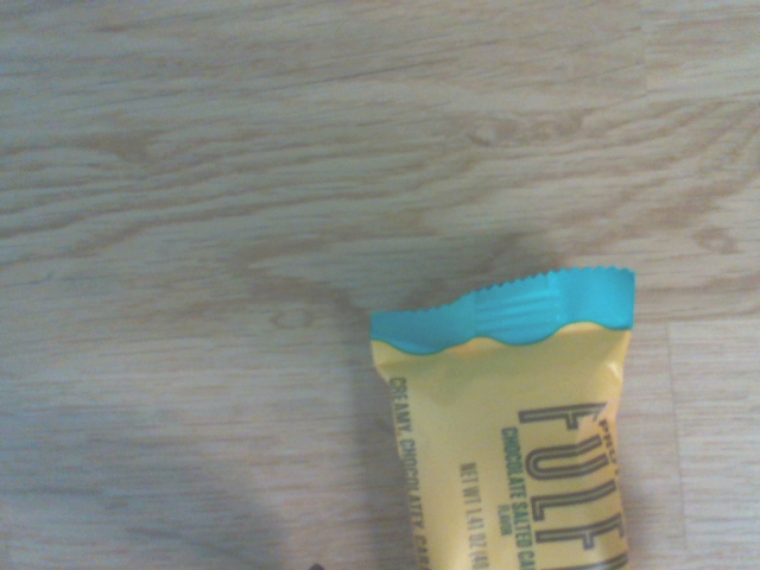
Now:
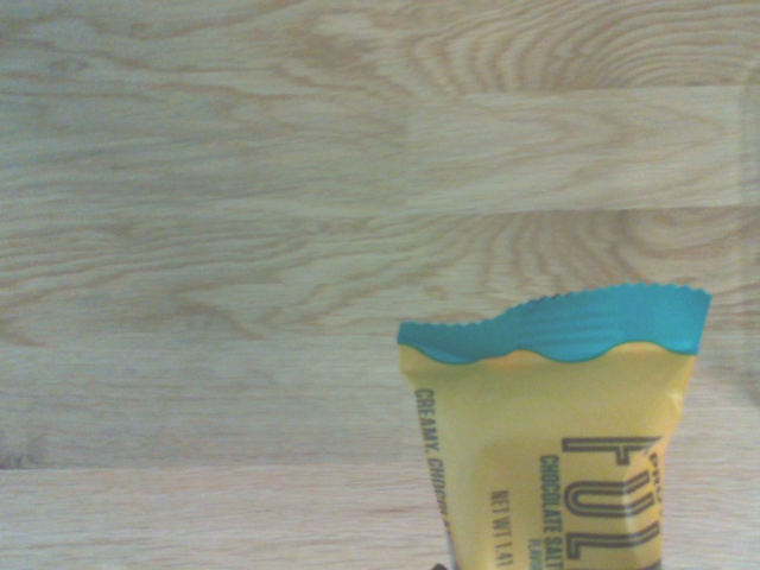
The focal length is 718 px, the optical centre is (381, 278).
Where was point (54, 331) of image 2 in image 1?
[6, 348]
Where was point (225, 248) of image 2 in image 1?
[330, 175]
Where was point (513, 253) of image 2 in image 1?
out of view
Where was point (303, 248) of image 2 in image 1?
[473, 170]
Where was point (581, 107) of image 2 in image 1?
out of view
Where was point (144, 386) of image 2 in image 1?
[196, 441]
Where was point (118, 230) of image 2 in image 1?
[122, 147]
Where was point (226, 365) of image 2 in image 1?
[348, 389]
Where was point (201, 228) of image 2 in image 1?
[283, 139]
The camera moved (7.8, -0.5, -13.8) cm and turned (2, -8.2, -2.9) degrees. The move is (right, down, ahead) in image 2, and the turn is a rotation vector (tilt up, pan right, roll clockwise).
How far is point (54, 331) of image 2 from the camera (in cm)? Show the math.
In image 1: (6, 348)
Lens distortion: small
Without the rotation = (6, 348) rotated by (-2, 8.2, 2.9) degrees = (124, 353)
Disparity in x = 124 - 54 = 70 px
Pixels from centre = 124 - 381 = -257 px
Depth = (focal length · move right - pixels from centre · move ahead) / disparity = (718 · 7.8 - (-257) · (-13.8)) / 70 = (5600.4 - 3546.6) / 70 = 2053.8 / 70 = 29.3 cm
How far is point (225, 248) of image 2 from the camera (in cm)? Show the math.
In image 1: (330, 175)
Lens distortion: small
Without the rotation = (330, 175) rotated by (-2, 8.2, 2.9) degrees = (438, 201)
Disparity in x = 438 - 225 = 213 px
Pixels from centre = 438 - 381 = 57 px
Depth = (focal length · move right - pixels from centre · move ahead) / disparity = (718 · 7.8 - 57 · (-13.8)) / 213 = (5600.4 - (-786.6)) / 213 = 6387 / 213 = 30.0 cm
